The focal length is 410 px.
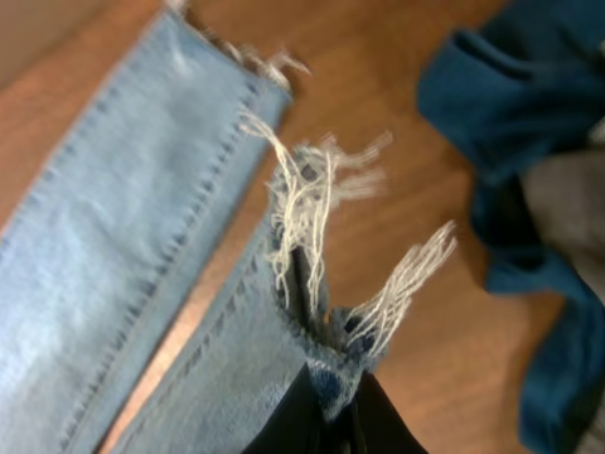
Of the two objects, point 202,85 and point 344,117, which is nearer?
point 344,117

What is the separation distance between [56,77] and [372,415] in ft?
1.25

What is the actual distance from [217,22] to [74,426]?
13.40 inches

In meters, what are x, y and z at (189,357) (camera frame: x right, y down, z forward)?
(-0.085, 0.099, 0.319)

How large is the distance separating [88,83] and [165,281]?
16.9cm

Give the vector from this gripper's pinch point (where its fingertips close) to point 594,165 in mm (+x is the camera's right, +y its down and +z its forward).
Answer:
(142, -66, 101)

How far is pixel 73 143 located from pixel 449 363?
1.091 ft

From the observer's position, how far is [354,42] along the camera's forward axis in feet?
0.93

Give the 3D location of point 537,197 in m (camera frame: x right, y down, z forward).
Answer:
(0.137, -0.017, 0.227)

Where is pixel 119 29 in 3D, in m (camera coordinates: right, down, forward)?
(-0.142, -0.154, 0.329)

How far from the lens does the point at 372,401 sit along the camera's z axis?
0.07 m

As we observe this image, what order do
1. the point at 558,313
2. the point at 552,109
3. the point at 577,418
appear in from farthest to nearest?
1. the point at 558,313
2. the point at 577,418
3. the point at 552,109

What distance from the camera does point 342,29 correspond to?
287 millimetres

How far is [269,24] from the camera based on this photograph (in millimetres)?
300

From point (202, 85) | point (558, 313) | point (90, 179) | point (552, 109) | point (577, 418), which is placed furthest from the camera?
point (90, 179)

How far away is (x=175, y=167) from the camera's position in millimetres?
320

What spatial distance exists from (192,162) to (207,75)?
0.07 meters

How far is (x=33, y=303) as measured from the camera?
354mm

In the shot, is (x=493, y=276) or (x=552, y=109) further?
(x=493, y=276)

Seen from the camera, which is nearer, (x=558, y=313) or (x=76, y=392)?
(x=558, y=313)

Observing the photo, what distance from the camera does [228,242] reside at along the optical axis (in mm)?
311

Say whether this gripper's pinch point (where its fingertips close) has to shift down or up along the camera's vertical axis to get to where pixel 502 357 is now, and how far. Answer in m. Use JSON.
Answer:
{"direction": "down", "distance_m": 0.054}

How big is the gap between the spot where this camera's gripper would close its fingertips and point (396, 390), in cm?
21.3

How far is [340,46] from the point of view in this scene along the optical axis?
28.7 centimetres

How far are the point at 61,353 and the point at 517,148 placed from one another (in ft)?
1.23

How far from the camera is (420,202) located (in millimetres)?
276

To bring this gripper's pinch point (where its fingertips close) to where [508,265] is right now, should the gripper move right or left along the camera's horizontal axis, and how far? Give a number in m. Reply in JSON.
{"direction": "right", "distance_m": 0.115}
